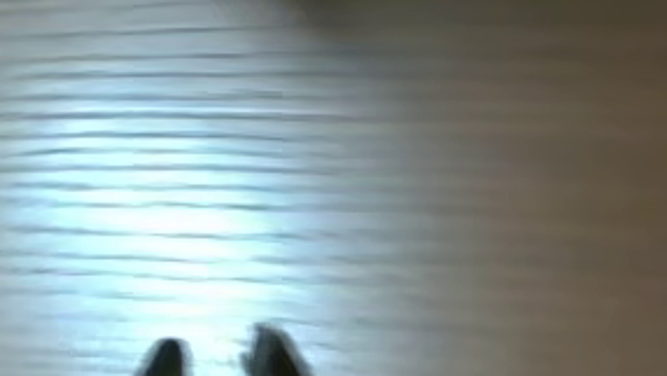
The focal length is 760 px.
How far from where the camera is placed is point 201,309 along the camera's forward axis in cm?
15.5

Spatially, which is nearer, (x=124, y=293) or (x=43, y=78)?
(x=43, y=78)

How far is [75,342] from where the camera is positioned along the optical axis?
158 mm

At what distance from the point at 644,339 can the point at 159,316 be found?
0.314 feet

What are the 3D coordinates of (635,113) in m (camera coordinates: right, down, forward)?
(0.051, -0.013, 0.139)

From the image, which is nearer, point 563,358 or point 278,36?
point 278,36

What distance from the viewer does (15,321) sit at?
15.5 centimetres

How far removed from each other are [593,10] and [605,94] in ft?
0.050

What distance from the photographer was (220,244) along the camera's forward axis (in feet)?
0.485

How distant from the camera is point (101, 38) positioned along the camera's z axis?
128 mm

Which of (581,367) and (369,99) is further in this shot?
(581,367)

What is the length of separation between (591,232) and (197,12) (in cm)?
8.3

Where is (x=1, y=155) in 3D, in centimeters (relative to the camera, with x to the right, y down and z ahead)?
(-6.4, -0.6, 13.7)

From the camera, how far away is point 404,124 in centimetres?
13.8

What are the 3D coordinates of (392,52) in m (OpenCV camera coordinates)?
(0.010, -0.023, 0.132)

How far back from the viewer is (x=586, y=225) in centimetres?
14.9

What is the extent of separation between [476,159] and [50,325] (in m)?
0.093

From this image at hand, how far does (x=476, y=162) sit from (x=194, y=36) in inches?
2.18

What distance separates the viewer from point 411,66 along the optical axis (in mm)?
133

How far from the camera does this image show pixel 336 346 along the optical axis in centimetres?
16.0

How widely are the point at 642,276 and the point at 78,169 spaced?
0.108 meters
